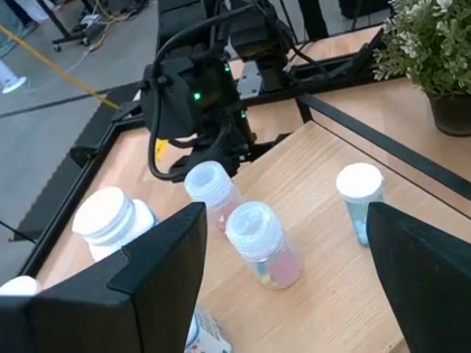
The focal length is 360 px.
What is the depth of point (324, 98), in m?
0.622
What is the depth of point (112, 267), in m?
0.066
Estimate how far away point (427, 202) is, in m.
0.259
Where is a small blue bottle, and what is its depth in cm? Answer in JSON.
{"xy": [360, 178], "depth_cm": 21.5}
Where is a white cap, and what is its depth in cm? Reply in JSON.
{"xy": [256, 231], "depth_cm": 22.0}
